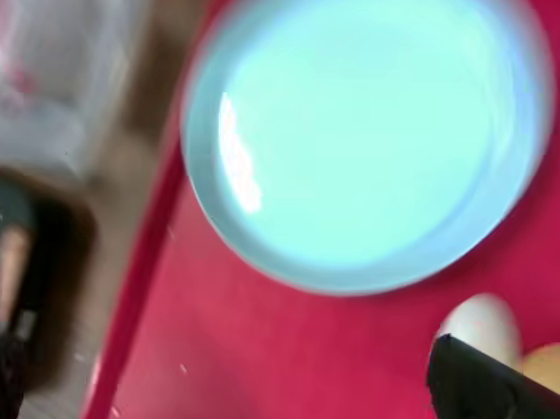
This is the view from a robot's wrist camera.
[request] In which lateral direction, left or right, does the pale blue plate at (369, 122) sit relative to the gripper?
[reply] Relative to the end effector, the pale blue plate falls on the right.
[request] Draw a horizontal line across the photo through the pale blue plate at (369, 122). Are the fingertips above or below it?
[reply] In the photo, the fingertips are below the pale blue plate at (369, 122).
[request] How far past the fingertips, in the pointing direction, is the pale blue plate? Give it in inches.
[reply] The gripper's remaining advance to be level with the pale blue plate is 6.5 inches.
